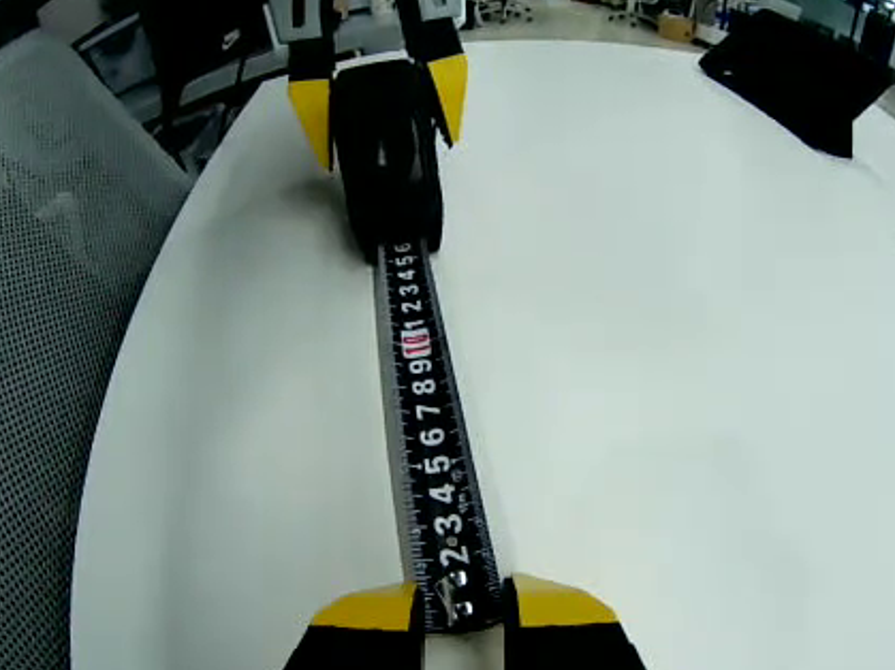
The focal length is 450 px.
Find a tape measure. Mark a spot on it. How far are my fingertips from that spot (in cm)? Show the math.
Where the fingertips would meet: pixel (465, 578), depth ≈ 12.5 cm
Tape measure: pixel (441, 508), depth ≈ 13.3 cm
Forward = object depth - fingertip depth = 13.3 - 12.5 = 0.8 cm
Right of the fingertips ≈ -0.7 cm
Down from the fingertips ≈ -2.0 cm
Total distance = √(forward² + right² + down²) = √(0.8² + (-0.7)² + (-2.0)²) = 2.3 cm
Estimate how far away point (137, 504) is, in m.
0.146
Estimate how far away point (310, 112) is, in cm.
18.4
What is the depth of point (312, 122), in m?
0.187
